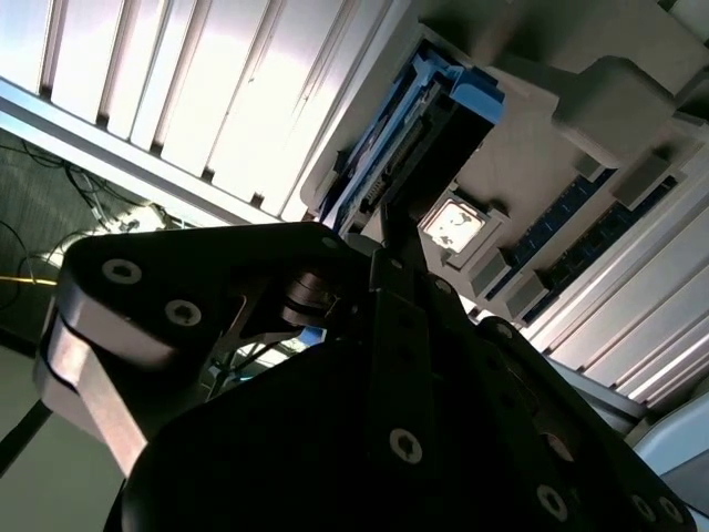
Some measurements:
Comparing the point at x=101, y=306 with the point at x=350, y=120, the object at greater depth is the point at x=350, y=120.
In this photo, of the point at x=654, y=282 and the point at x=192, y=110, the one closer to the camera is the point at x=192, y=110.
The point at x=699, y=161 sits 29.6 cm from the camera.
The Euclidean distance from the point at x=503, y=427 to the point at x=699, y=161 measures 32.0 cm.
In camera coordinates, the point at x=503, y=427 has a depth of 7.6 cm.
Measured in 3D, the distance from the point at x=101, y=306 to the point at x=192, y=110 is 26.4 cm.
